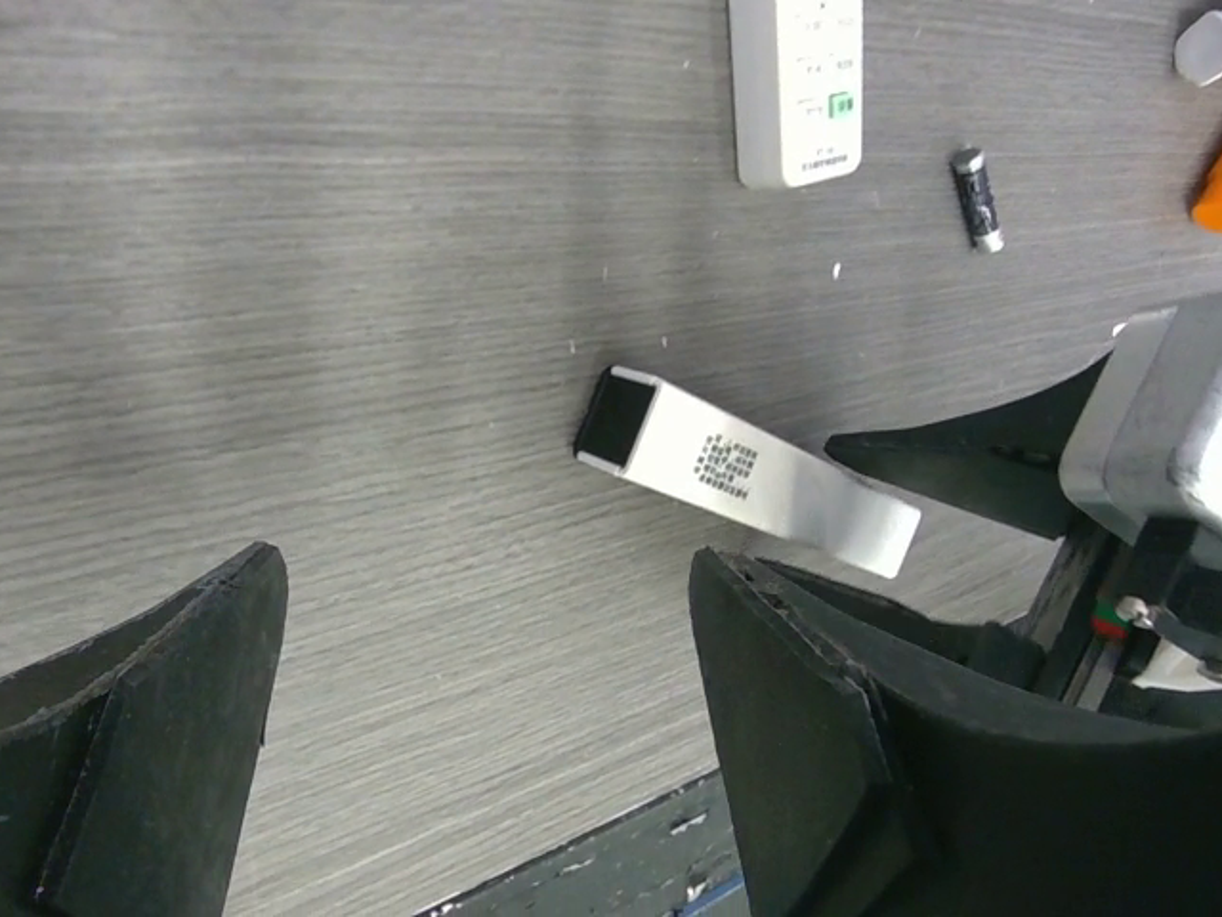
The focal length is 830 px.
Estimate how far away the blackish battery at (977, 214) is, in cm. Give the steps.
Real span ≈ 4.3 cm
Edges: (964, 148), (986, 252)
Span in the image = √((986 − 964)² + (252 − 148)²) = 106 px
Distance from the camera = focal length × real span / span in the image = 830 × 4.3 / 106 = 33.7 cm
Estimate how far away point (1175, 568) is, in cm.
17.2
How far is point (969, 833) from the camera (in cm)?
6.4
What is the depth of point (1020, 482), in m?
0.232
